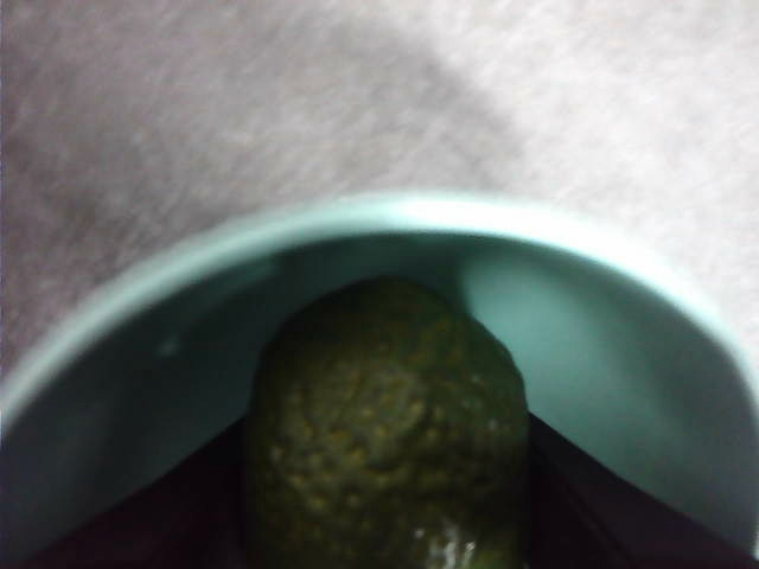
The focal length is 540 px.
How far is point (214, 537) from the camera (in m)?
0.09
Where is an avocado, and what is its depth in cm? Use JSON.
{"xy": [390, 428], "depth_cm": 7.3}
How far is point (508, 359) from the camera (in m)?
0.09
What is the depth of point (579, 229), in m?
0.13
